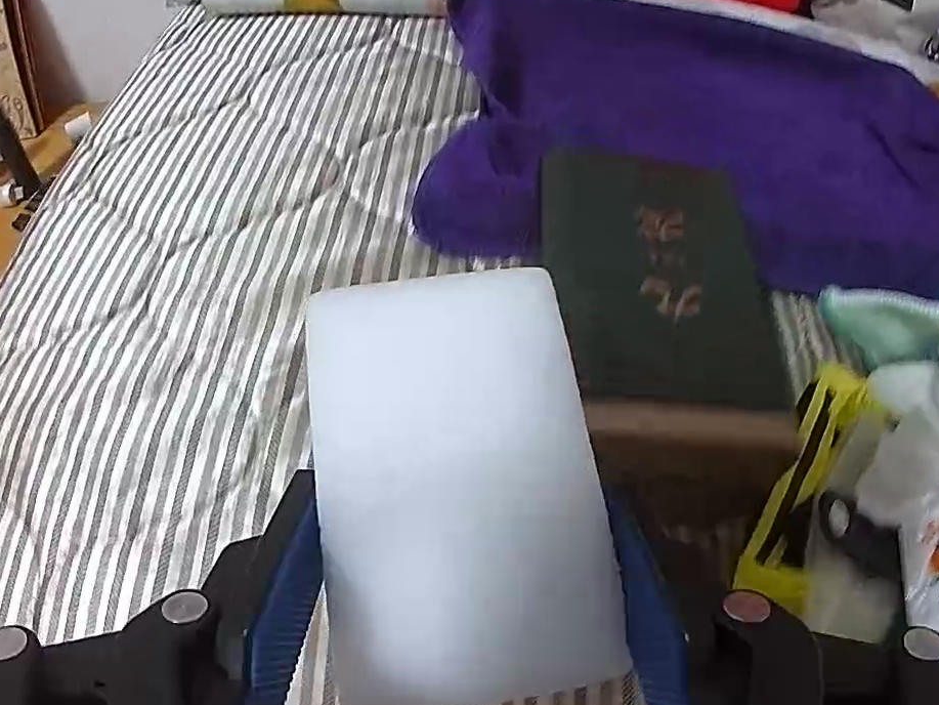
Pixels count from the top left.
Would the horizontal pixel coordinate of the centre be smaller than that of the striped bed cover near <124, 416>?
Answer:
no
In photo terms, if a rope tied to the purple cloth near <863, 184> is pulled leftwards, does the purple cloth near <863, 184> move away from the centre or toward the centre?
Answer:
toward the centre
